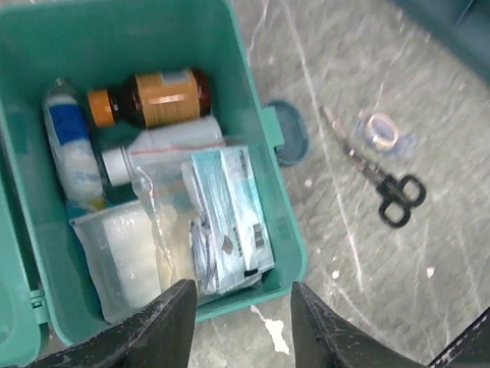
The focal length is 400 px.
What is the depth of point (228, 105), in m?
0.326
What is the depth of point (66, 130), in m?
0.311
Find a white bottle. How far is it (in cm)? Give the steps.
Location: (66, 124)
Edges: (54, 83), (88, 211)
Apparent size = √((88 − 54)² + (211 − 83)²) = 132 px
Real size ≈ 10.6 cm
Depth = focal length × real size ÷ apparent size = 400 × 10.6 ÷ 132 = 32.1 cm
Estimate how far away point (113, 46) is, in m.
0.298
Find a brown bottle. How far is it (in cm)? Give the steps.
Location: (163, 97)
Edges: (91, 109), (209, 90)
Apparent size = √((209 − 91)² + (109 − 90)²) = 120 px
Real size ≈ 9.8 cm
Depth = focal length × real size ÷ apparent size = 400 × 9.8 ÷ 120 = 32.7 cm
